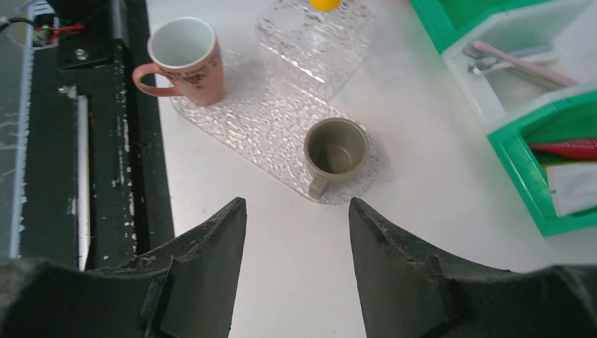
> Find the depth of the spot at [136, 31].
0.442 m.
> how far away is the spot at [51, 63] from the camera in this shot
0.404 m.
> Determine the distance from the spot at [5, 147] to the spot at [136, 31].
0.225 m.
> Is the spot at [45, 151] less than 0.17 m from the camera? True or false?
False.
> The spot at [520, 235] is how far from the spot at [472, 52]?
0.211 m.
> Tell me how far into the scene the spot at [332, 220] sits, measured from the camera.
0.331 m.
